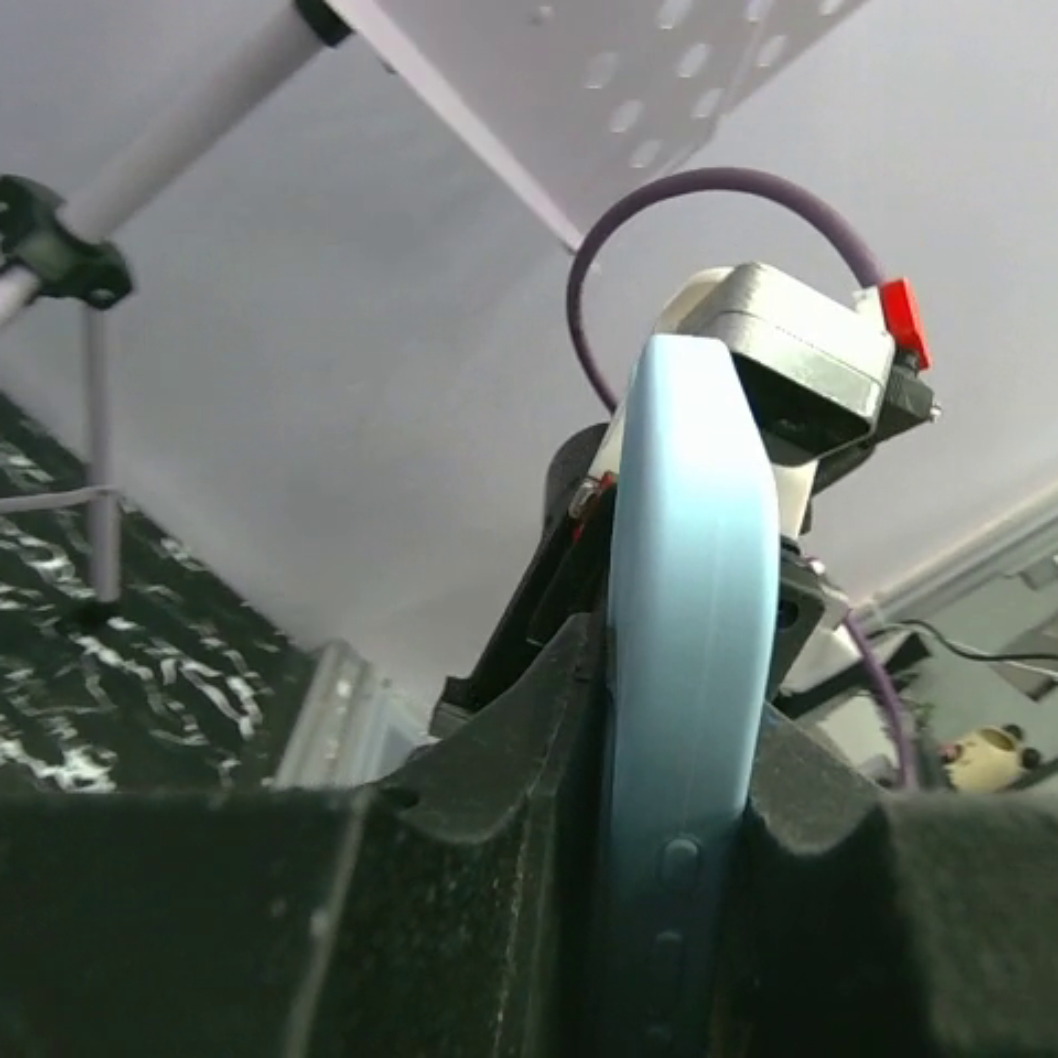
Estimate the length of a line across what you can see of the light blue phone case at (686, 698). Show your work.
Physical size: about 1.5 cm
Endpoints: (611, 695), (761, 701)
Size in pixels = sqrt((761 - 611)^2 + (701 - 695)^2) = 150 px
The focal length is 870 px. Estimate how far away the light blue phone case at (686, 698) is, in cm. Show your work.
Distance from the camera = focal length * physical size / size in pixels = 870 * 1.5 / 150 = 8.7 cm
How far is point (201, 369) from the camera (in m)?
0.676
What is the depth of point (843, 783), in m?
0.080
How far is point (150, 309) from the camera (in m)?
0.649
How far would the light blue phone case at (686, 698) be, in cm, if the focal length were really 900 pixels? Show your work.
Distance from the camera = focal length * physical size / size in pixels = 900 * 1.5 / 150 = 9.0 cm
